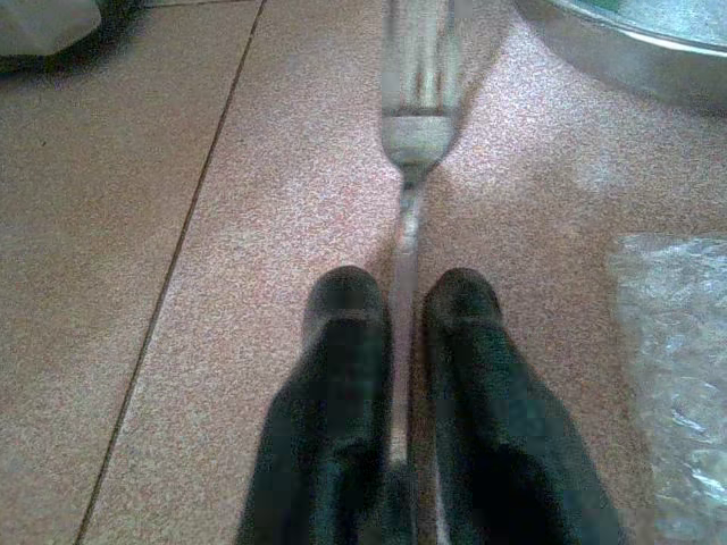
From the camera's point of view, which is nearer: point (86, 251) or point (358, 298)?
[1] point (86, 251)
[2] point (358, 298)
[2] point (358, 298)
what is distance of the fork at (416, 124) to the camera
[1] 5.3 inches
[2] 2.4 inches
[1] 5.3 inches
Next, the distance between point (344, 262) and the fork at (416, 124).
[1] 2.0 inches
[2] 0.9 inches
[1] 2.0 inches
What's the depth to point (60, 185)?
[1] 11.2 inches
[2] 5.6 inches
[2] 5.6 inches
